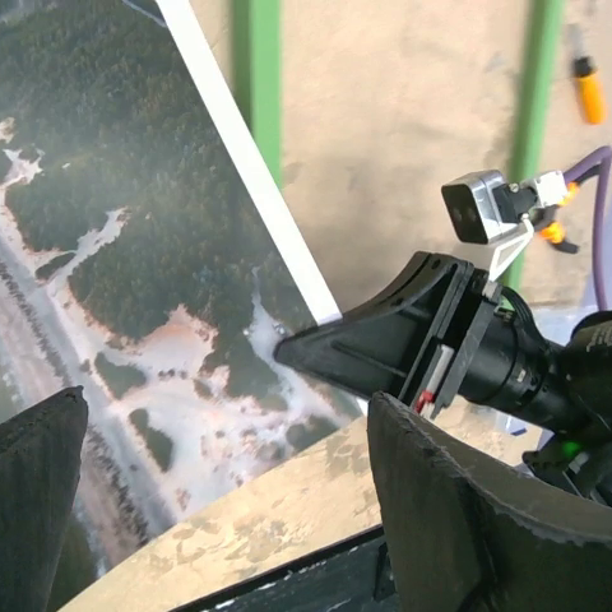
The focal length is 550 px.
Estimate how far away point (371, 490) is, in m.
0.532
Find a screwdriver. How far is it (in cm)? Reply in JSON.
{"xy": [588, 88], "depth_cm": 54.8}
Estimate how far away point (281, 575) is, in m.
0.487
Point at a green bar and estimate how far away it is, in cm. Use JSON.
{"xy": [265, 111], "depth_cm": 31.5}
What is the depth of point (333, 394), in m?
0.347
